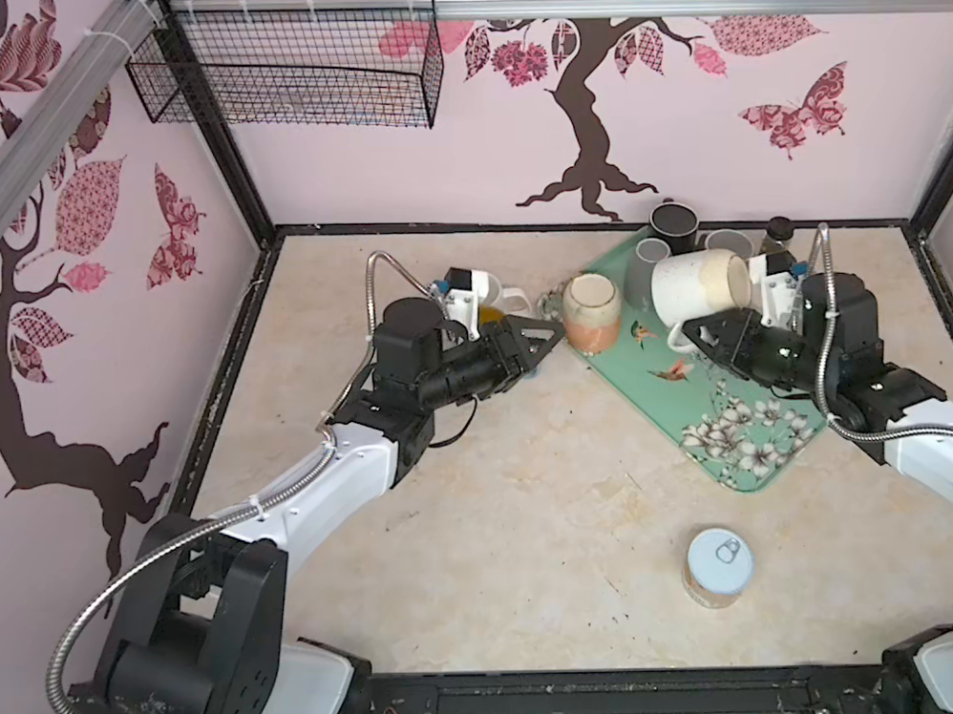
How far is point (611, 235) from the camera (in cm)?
122.0
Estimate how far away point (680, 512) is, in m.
0.909
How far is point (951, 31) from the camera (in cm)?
104.0
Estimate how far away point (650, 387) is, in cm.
101.9
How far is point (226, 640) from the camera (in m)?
0.423
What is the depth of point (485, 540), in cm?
88.6
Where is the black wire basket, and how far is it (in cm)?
(254, 37), 95.0 cm
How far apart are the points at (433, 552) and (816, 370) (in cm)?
53.6
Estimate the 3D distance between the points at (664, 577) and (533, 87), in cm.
72.7
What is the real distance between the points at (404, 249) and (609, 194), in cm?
37.3
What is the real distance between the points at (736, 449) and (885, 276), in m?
0.450
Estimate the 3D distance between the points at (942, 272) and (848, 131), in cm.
31.5
